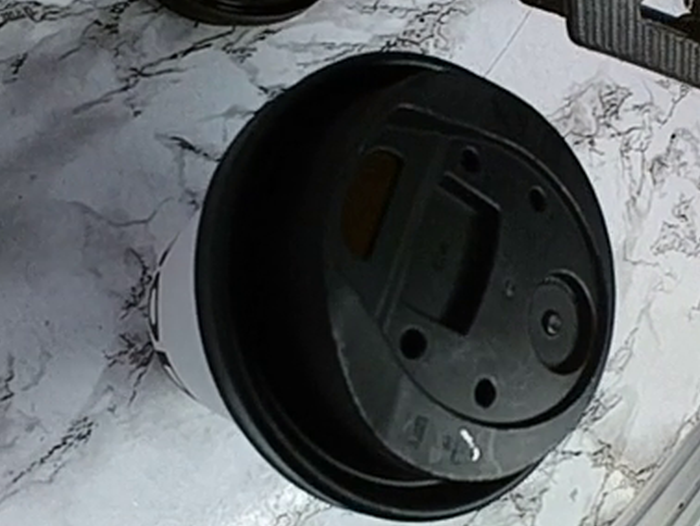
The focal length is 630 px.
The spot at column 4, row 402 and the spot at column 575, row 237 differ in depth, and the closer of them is the spot at column 575, row 237.
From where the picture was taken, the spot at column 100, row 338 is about 18.2 cm away.
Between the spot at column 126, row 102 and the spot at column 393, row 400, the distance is 15.2 cm.
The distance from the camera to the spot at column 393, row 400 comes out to 9.1 cm.
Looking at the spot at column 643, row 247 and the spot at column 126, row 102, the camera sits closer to the spot at column 126, row 102.
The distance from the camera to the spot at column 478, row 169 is 10.5 cm.
